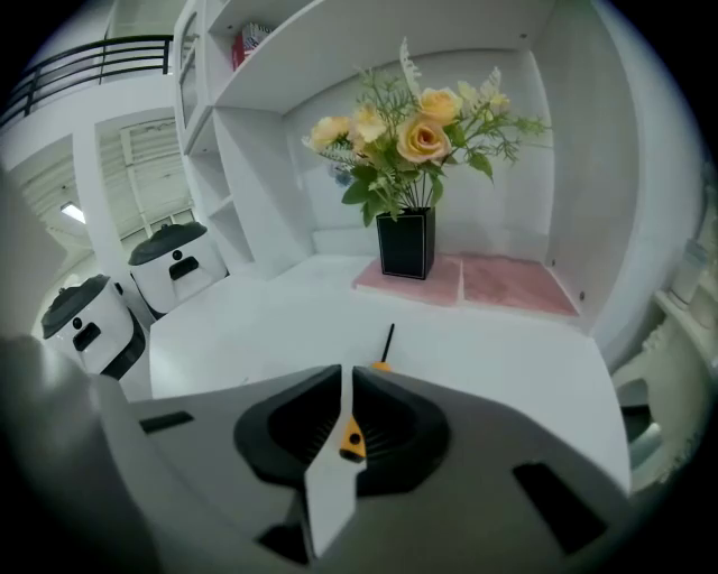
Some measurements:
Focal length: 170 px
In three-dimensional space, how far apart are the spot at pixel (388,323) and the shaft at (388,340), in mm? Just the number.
34
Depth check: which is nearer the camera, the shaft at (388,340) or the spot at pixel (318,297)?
shaft at (388,340)
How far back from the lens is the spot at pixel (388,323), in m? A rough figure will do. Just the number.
0.24
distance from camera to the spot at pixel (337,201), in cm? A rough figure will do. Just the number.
50
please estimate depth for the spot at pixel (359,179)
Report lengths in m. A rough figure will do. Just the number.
0.20
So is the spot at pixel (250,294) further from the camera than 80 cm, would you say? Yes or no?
No
